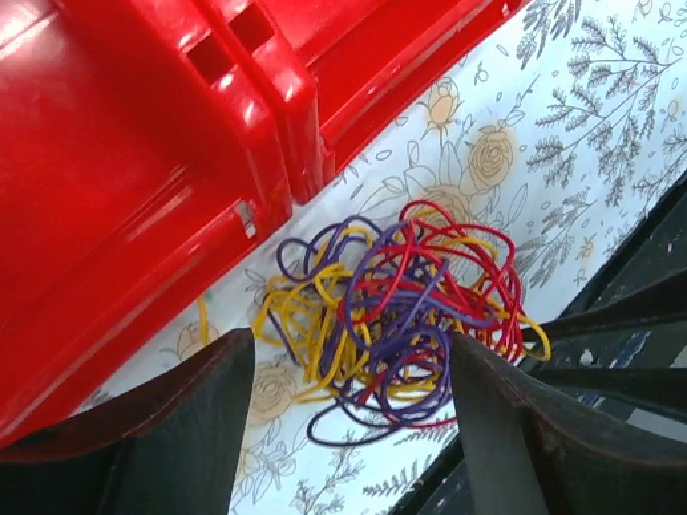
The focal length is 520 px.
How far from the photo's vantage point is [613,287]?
326mm

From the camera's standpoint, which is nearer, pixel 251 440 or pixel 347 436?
pixel 251 440

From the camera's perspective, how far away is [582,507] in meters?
0.061

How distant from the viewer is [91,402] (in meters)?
0.185

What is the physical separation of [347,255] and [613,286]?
0.663 ft

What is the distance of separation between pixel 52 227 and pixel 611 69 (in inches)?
10.36

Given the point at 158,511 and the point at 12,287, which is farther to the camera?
the point at 12,287

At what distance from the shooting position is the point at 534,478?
0.077m

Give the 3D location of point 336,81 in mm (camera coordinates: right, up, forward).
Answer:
(-2, 54, 162)

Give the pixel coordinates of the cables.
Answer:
(393, 305)

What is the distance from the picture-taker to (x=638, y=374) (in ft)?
0.557

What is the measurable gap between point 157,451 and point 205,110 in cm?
6.8

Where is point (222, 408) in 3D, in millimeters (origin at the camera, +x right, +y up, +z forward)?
(-27, -34, 115)

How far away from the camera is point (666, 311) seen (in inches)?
6.47

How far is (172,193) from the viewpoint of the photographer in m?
0.169

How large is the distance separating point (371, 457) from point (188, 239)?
0.551 ft

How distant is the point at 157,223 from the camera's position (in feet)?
0.516

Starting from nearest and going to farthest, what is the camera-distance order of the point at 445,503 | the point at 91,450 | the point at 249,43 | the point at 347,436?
the point at 91,450
the point at 249,43
the point at 347,436
the point at 445,503
